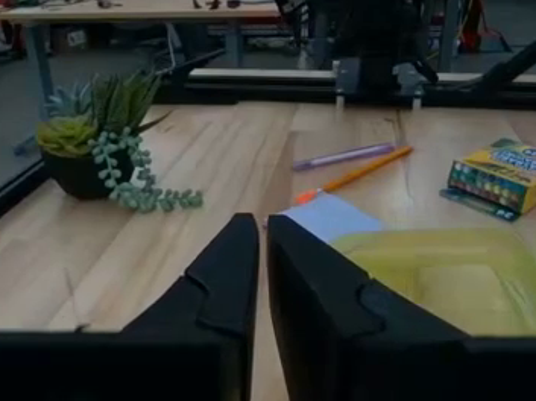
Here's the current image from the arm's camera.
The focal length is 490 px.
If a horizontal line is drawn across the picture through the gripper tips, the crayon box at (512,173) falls above it.
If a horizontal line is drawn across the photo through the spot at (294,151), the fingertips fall below it.
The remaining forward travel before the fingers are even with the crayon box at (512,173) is 32.0 cm.
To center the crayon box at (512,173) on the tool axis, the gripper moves 25.4 cm right and 11.2 cm down.
